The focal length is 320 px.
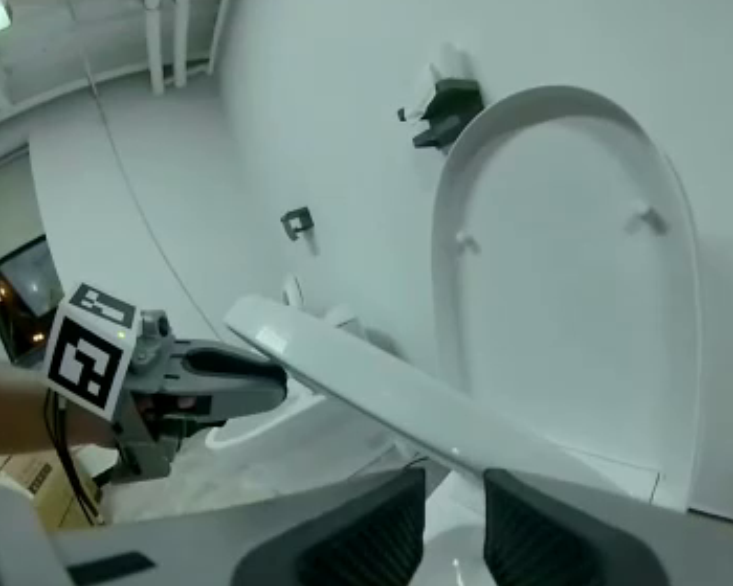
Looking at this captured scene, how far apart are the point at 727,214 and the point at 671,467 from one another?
1.229 feet

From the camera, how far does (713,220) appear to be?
0.925ft

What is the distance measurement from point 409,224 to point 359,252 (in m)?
0.39

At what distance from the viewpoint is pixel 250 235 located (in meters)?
2.56

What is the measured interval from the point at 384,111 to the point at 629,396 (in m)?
0.90

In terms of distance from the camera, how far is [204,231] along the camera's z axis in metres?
2.43

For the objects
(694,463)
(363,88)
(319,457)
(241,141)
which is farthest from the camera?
(241,141)

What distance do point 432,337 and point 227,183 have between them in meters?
2.21

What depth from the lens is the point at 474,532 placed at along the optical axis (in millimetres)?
380

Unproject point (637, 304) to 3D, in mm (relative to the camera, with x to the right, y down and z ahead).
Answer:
(298, 10, 268)

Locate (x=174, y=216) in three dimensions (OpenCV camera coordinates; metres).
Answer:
(-1.467, -0.574, 2.346)

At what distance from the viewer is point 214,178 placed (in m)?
2.46

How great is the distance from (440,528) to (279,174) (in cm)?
180.0

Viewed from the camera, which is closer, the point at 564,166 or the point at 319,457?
the point at 564,166

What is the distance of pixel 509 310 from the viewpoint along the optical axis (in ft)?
1.41

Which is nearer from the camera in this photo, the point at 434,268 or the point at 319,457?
the point at 434,268

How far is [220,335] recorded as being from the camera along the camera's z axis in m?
2.46

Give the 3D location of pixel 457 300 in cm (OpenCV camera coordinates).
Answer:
(14.9, 1.2, 50.6)

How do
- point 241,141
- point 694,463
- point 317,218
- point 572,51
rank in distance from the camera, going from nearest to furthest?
point 694,463, point 572,51, point 317,218, point 241,141

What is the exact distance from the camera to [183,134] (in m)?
2.36

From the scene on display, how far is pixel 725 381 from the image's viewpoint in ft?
1.01

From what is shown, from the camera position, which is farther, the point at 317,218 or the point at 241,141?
the point at 241,141

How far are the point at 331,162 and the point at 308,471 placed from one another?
3.998ft
